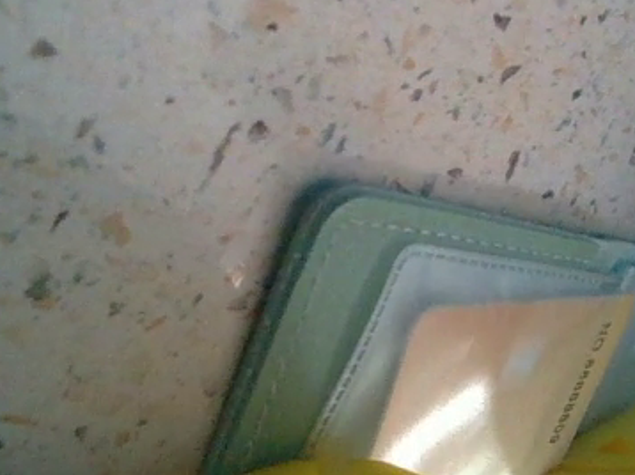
Q1. Depth of the spot at pixel [272, 355] from the viewer? Give it in centimetres. A rough figure will do. Just the number.
A1. 8

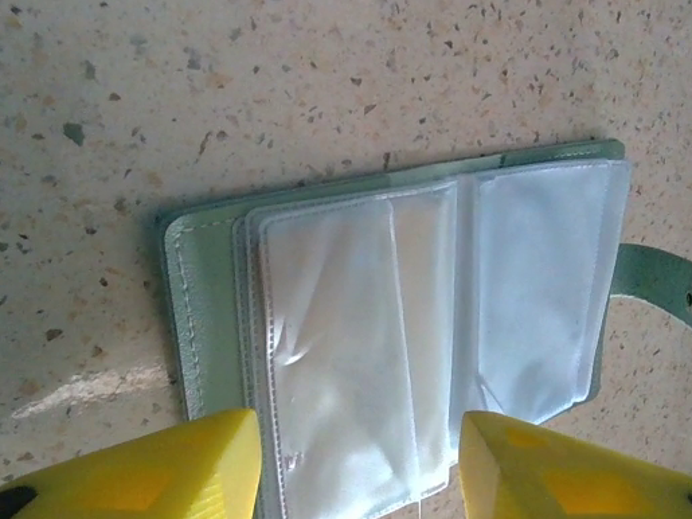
Q2. Depth of the spot at pixel [343, 4] from the viewer? Give it in centimetres. A rough figure will do. Just the number.
A2. 12

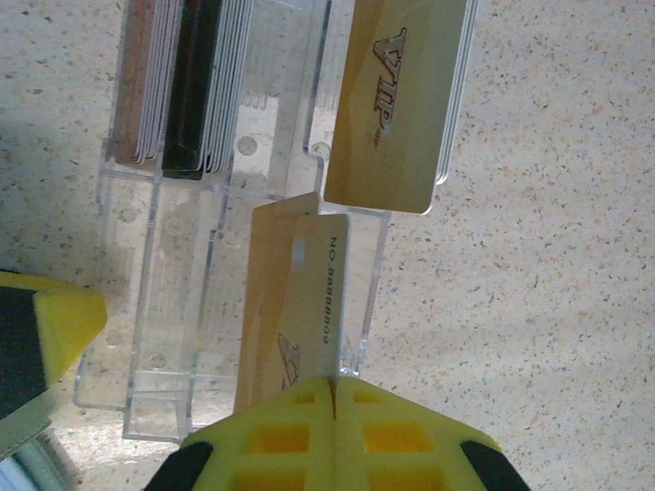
Q3. Depth of the spot at pixel [376, 135] from the viewer? Give it in centimetres. A rough figure will do. Just the number.
A3. 12

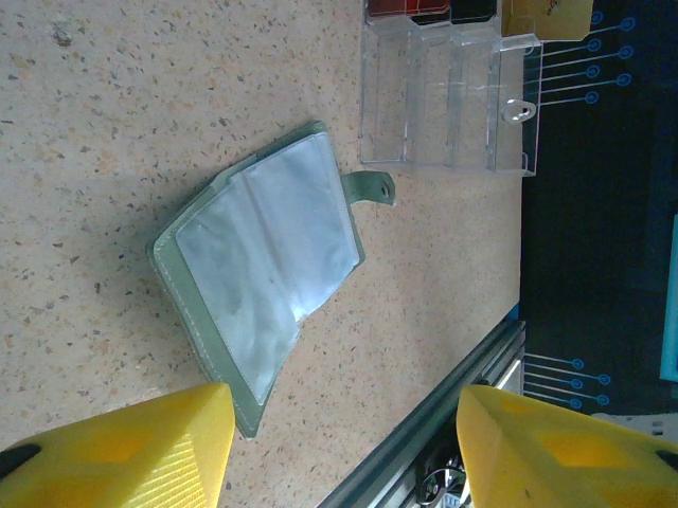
Q4. Depth of the spot at pixel [493, 305] from the viewer? Give it in centimetres. A rough figure will do. Just the number.
A4. 58

